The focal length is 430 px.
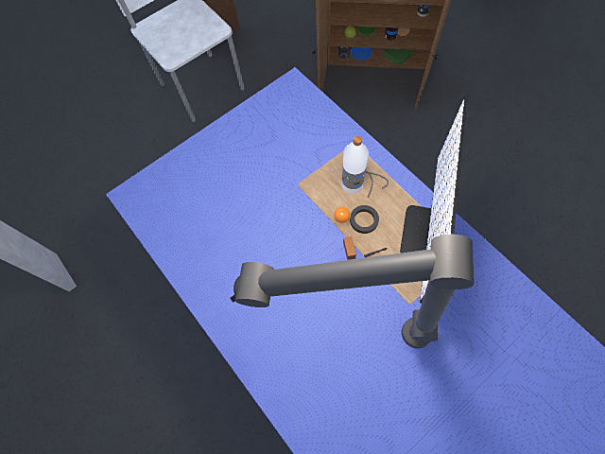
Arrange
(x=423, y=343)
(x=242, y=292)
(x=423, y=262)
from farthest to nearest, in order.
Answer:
1. (x=423, y=343)
2. (x=242, y=292)
3. (x=423, y=262)

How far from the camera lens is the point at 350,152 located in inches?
59.16

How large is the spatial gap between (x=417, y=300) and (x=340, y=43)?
180.8 cm

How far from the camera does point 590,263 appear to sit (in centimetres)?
222.7

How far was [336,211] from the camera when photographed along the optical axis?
5.408 ft

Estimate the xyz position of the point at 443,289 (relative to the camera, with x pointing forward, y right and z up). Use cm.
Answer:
(89.5, 29.3, -13.0)

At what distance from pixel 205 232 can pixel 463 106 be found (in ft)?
3.377

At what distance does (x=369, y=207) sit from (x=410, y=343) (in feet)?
1.733

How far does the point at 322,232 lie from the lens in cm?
167.3

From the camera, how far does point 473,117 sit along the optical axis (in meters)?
2.620

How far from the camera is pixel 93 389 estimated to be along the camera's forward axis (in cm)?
210.1

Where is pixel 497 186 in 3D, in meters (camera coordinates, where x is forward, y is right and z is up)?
(2.427, 1.097, 0.226)

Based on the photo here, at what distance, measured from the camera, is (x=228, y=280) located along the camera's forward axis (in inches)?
63.57

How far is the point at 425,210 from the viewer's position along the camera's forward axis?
1675 mm

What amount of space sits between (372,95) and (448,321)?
167.9 centimetres

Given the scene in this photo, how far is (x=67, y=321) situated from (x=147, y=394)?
0.596 meters

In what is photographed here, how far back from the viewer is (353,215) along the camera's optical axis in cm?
166.6

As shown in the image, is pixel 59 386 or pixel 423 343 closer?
pixel 423 343

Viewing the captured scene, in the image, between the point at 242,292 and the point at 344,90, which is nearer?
the point at 242,292

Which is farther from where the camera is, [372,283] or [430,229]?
[430,229]

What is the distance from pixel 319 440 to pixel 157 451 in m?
0.994

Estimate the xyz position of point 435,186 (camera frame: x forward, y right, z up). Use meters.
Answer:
(1.595, 0.491, 0.148)

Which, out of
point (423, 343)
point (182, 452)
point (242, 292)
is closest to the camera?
point (242, 292)
